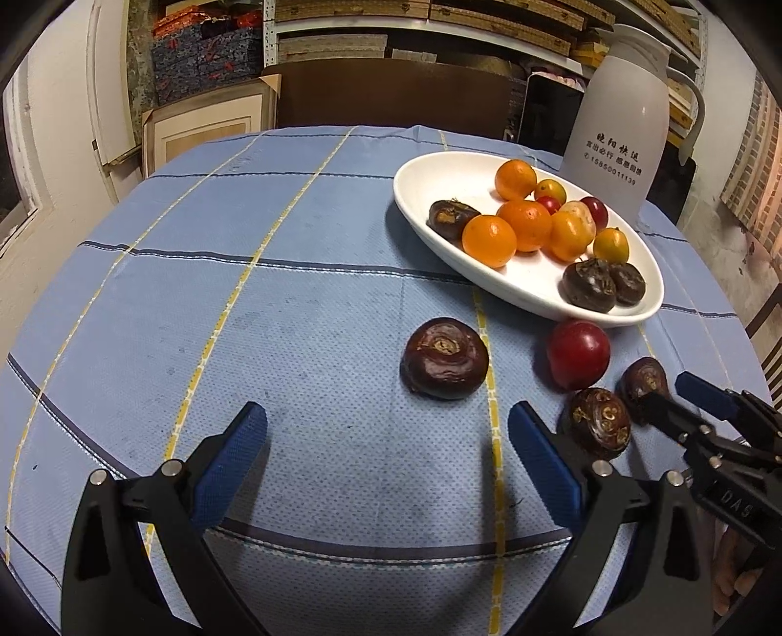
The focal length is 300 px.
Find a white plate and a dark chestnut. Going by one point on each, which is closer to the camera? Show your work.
White plate: pixel (438, 170), depth ≈ 27.4 cm
Dark chestnut: pixel (446, 358), depth ≈ 13.4 cm
Comparison: 13.4 < 27.4
Answer: dark chestnut
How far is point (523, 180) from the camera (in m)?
0.25
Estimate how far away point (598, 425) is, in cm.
11.3
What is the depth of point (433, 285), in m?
0.20
